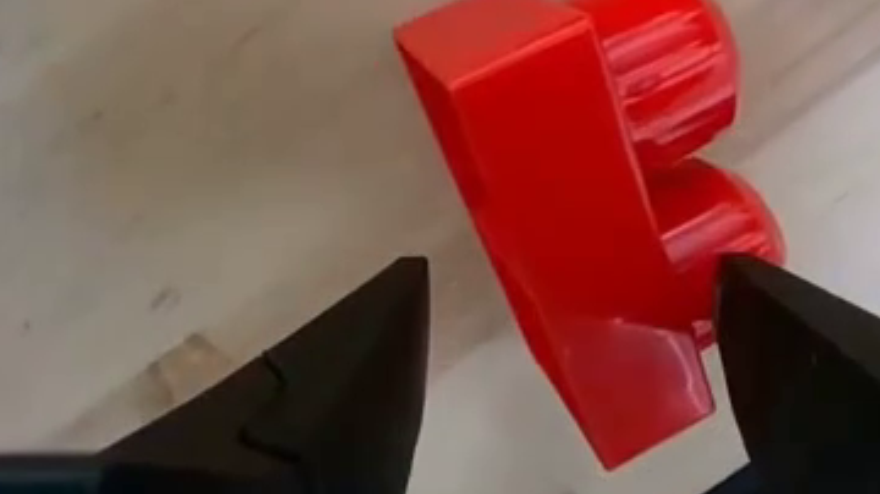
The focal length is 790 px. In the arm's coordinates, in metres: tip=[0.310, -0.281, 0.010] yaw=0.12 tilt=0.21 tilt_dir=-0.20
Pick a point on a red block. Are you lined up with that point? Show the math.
Red block: at (585, 189)
Where the gripper would land: (576, 285)
Offset right in the image ≈ -0.002 m
Offset up in the image ≈ 0.019 m
Image right, in the arm's axes = (cos(yaw), sin(yaw)) = (cos(0.12), sin(0.12)) = (0.993, 0.120)
Image up, in the arm's axes = (-sin(yaw), cos(yaw)) = (-0.120, 0.993)
Move = offset right × image right + offset up × image up = -0.002 × (0.993, 0.120) + 0.019 × (-0.120, 0.993) = (-0.004, 0.019) m
Goal = tip + move = (0.310, -0.281) + (-0.004, 0.019) = (0.306, -0.262) m
Length of the move = √((-0.004)² + 0.019²) = 0.019 m
Lined up (within 0.02 m)? 0.019 < 0.02, so yes
